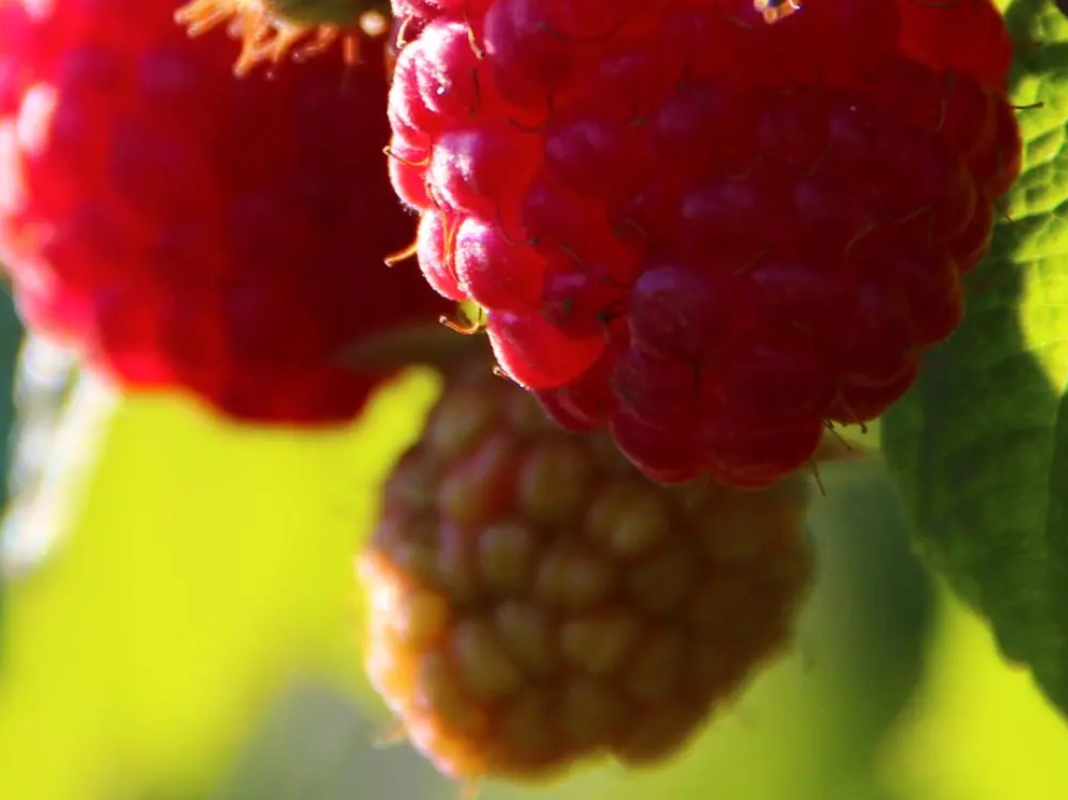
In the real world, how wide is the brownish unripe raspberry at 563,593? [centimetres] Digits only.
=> 1.4
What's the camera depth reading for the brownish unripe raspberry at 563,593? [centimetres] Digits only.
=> 12.4
